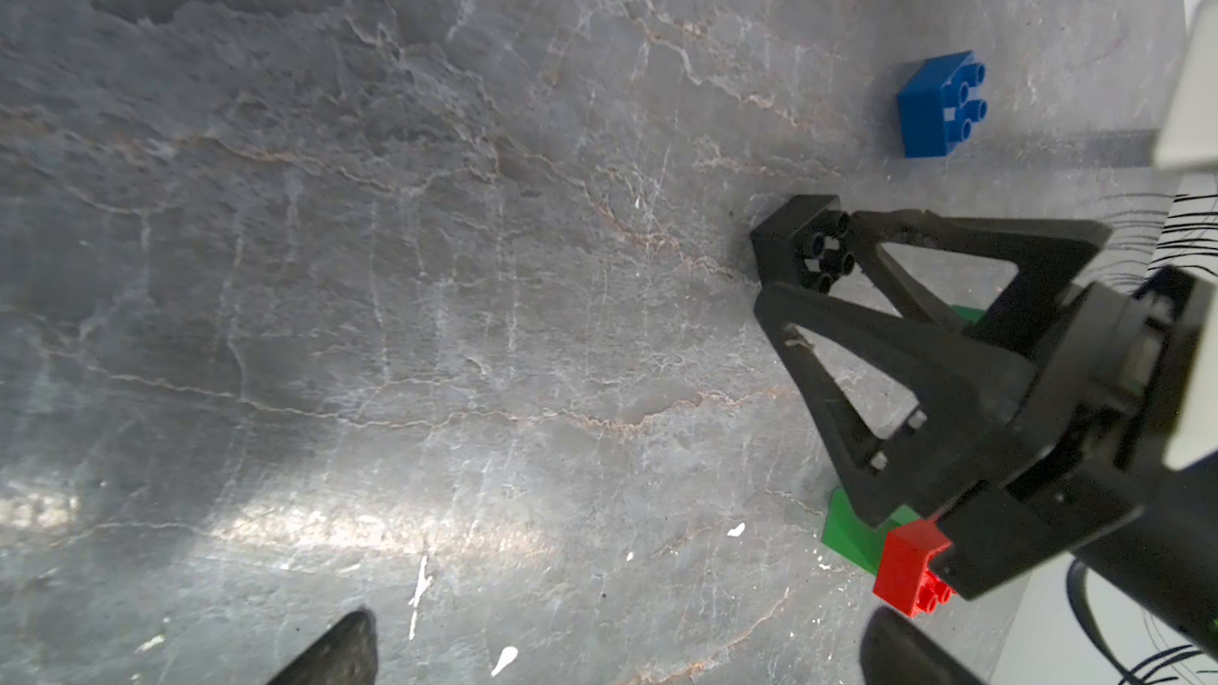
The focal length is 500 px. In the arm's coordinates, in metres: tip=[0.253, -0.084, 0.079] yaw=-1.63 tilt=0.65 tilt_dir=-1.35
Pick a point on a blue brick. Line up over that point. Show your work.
Blue brick: at (940, 102)
Where the gripper would land: (475, 467)
Error right in the image ≈ 0.213 m
Error up in the image ≈ 0.108 m
Image right, in the arm's axes = (cos(yaw), sin(yaw)) = (cos(-1.63), sin(-1.63)) = (-0.059, -0.998)
Image up, in the arm's axes = (-sin(yaw), cos(yaw)) = (0.998, -0.059)
Move = error right × image right + error up × image up = 0.213 × (-0.059, -0.998) + 0.108 × (0.998, -0.059) = (0.095, -0.219) m
Target = tip + move = (0.253, -0.084) + (0.095, -0.219) = (0.348, -0.303) m
Distance to move = √(0.095² + (-0.219)²) = 0.239 m
Already lined up (within 0.02 m)? 0.239 ≥ 0.02, so no
